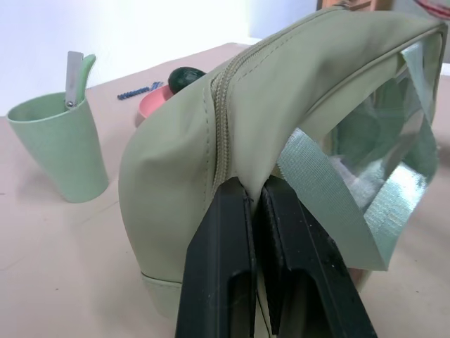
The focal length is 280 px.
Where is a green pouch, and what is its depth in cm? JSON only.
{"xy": [60, 137], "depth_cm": 26.3}
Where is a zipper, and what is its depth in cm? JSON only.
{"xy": [221, 82], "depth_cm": 10.7}
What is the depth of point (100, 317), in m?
0.198
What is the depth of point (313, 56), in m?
0.105
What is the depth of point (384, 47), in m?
0.130
